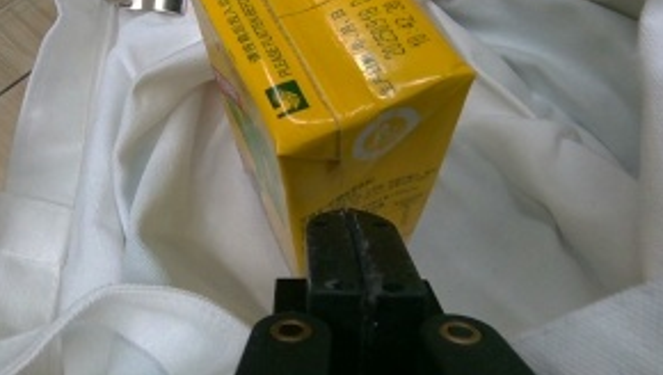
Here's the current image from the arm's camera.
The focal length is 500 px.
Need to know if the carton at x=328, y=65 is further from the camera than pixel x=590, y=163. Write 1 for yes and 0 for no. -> 0
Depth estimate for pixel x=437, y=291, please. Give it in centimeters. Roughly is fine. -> 18 centimeters.
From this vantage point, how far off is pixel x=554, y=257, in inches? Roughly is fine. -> 7 inches.
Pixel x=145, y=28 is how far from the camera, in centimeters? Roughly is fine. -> 21 centimeters.
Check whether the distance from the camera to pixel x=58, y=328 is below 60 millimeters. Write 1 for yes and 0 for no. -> 0
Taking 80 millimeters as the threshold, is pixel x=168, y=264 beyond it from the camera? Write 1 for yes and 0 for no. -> 1
